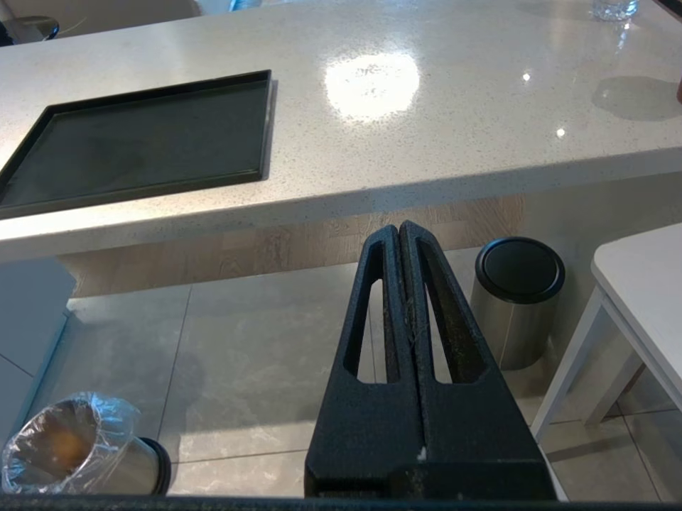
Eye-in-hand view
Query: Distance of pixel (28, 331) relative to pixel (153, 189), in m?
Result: It's about 1.011 metres.
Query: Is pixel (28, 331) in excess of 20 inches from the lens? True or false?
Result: true
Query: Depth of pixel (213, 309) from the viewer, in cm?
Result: About 147.5 centimetres from the camera.
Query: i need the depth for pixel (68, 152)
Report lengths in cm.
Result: The camera is 64.4 centimetres from pixel (68, 152).
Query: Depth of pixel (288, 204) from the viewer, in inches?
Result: I'd say 20.5 inches.
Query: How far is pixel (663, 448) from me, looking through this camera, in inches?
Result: Somewhere near 39.7 inches.
